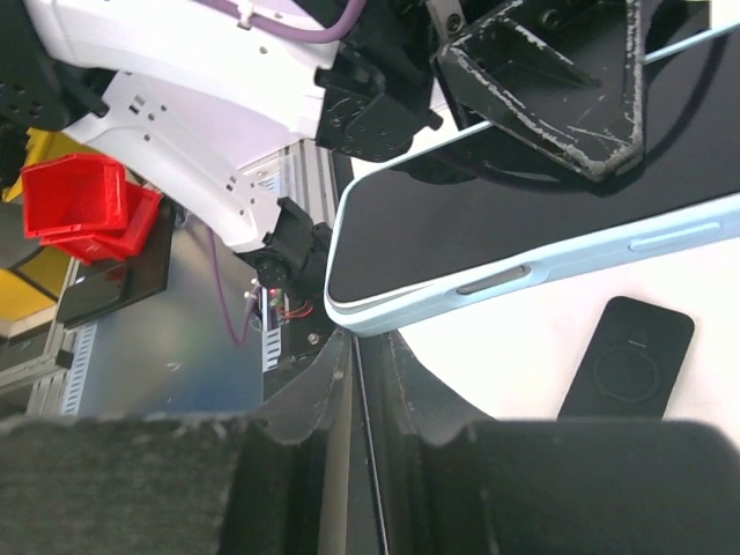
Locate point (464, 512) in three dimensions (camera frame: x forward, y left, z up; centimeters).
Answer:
(3.8, -0.8, -2.0)

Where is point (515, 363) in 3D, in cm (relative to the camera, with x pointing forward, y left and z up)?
(46.1, -14.7, -8.2)

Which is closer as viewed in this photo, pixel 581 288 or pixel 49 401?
pixel 581 288

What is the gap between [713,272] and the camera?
0.43 m

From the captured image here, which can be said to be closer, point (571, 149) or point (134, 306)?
point (571, 149)

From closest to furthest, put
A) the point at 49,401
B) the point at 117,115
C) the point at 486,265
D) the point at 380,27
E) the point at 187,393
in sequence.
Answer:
the point at 486,265 < the point at 380,27 < the point at 117,115 < the point at 187,393 < the point at 49,401

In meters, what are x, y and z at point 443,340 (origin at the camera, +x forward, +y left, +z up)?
(0.506, -0.081, -0.064)

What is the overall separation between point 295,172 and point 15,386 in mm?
597

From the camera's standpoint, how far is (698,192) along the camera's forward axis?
0.09m

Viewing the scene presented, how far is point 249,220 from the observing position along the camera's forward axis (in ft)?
1.50

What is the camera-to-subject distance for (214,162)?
0.42 meters

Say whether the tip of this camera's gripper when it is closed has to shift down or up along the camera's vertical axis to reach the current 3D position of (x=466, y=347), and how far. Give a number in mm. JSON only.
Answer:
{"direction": "down", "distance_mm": 52}

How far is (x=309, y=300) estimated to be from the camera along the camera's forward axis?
1.899 ft

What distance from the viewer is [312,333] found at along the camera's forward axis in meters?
0.57

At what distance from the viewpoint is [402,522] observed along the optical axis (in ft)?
0.22

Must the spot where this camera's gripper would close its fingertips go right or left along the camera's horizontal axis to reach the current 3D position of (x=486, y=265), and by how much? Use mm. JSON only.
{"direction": "right", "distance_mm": 30}

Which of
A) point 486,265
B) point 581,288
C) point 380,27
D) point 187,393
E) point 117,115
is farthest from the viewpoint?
point 187,393

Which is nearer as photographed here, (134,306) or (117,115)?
(117,115)

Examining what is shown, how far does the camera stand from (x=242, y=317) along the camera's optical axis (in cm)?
64.1

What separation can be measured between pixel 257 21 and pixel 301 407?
0.25m

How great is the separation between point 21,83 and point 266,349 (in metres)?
0.39

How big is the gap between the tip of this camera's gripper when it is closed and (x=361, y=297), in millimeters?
25

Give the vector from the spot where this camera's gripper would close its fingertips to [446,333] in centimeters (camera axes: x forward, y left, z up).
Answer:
(35.9, -8.7, -3.9)

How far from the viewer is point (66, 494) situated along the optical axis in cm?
3.1

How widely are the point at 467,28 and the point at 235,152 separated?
2.330 feet

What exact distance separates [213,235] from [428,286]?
0.70m
